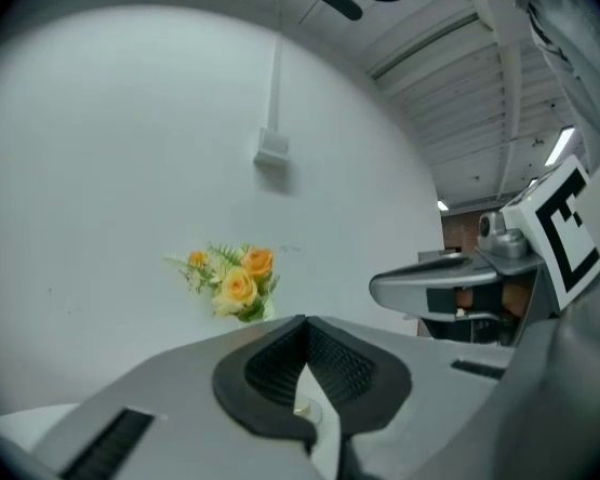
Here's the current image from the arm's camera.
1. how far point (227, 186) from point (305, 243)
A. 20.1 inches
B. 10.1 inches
B. 10.1 inches
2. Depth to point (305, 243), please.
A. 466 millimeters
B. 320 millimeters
A. 466 millimeters
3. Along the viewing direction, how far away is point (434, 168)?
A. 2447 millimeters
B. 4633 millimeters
A. 2447 millimeters
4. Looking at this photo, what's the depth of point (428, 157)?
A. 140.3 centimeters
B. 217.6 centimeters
B. 217.6 centimeters
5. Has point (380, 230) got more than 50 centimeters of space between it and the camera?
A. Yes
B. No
A. Yes
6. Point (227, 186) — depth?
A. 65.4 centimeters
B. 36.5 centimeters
B. 36.5 centimeters
